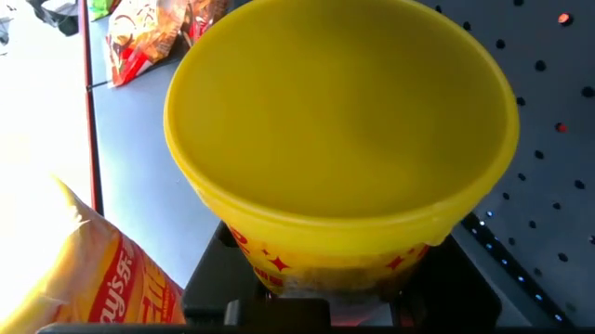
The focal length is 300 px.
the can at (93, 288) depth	11.5 cm
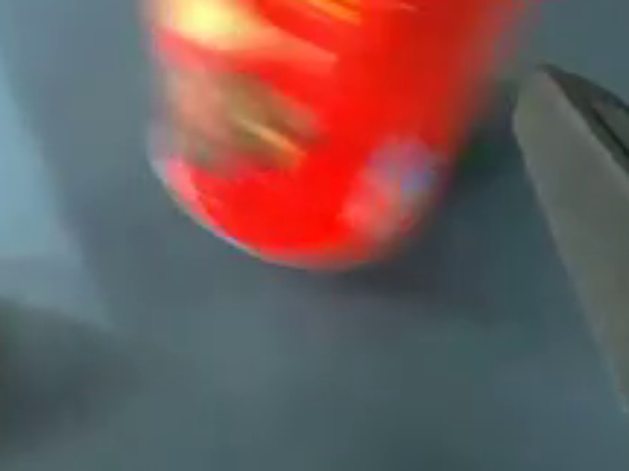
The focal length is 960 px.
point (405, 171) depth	20.4 cm
